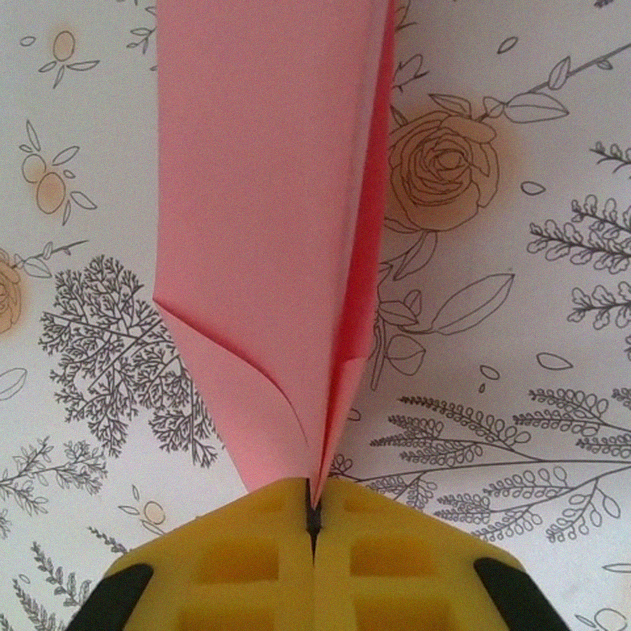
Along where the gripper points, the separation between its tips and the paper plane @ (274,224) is 4.6 centimetres.
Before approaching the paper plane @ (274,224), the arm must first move 0.9 centimetres to the left and 3.9 centimetres up.
